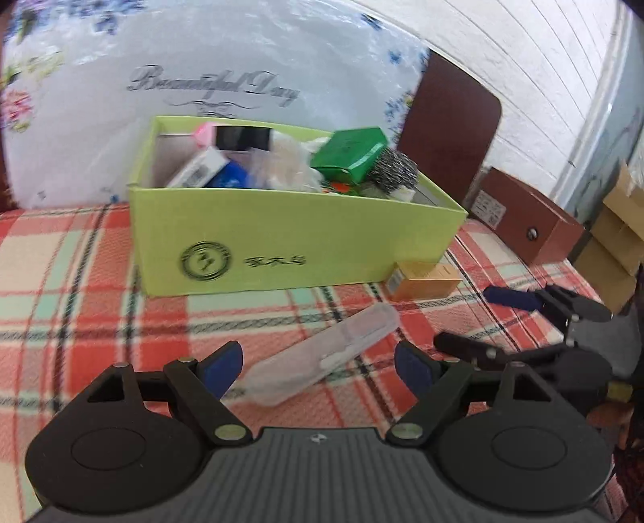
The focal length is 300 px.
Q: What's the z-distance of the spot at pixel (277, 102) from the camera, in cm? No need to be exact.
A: around 28cm
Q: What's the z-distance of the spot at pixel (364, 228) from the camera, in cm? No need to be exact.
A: around 22cm
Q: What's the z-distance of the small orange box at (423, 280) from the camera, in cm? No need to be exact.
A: around 26cm
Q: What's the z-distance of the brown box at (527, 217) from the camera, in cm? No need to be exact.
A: around 43cm
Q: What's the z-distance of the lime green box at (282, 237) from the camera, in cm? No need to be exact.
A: around 20cm
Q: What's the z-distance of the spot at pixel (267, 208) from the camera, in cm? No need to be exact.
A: around 18cm
